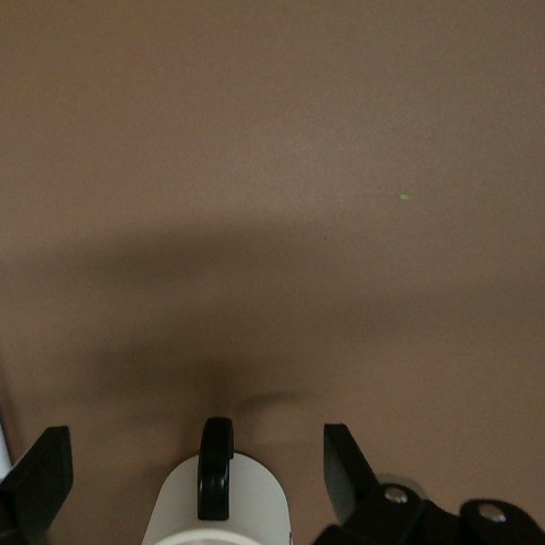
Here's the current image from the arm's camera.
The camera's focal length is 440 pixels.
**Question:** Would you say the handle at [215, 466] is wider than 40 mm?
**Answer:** No

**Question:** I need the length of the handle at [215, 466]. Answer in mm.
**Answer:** 58 mm

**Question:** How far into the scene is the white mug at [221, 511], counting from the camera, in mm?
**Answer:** 232 mm

